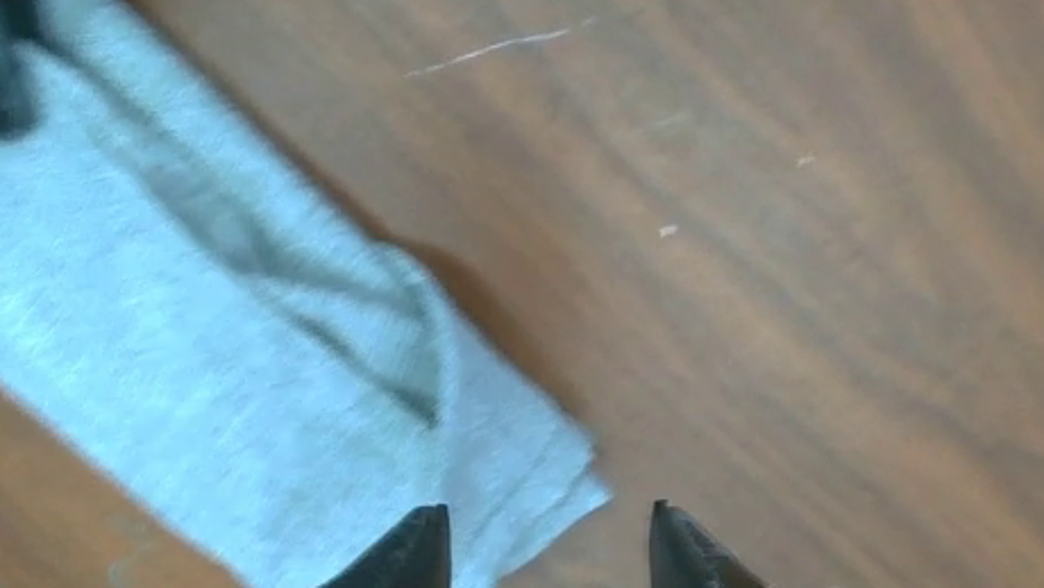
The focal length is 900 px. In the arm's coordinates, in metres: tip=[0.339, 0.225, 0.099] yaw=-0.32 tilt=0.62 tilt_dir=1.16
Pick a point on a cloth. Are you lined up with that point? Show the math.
Cloth: at (268, 373)
Where the gripper would land, going straight down: (532, 421)
Gap right in the image ≈ -0.060 m
Gap up in the image ≈ 0.014 m
Image right, in the arm's axes = (cos(yaw), sin(yaw)) = (cos(-0.32), sin(-0.32)) = (0.949, -0.315)
Image up, in the arm's axes = (-sin(yaw), cos(yaw)) = (0.315, 0.949)
Move = gap right * image right + gap up * image up = -0.060 * (0.949, -0.315) + 0.014 * (0.315, 0.949) = (-0.053, 0.032) m
New position = tip + move = (0.339, 0.225) + (-0.053, 0.032) = (0.286, 0.257) m
Length of the move = sqrt((-0.053)^2 + 0.032^2) = 0.062 m
Lined up (within 0.02 m)? 0.062 >= 0.02, so no
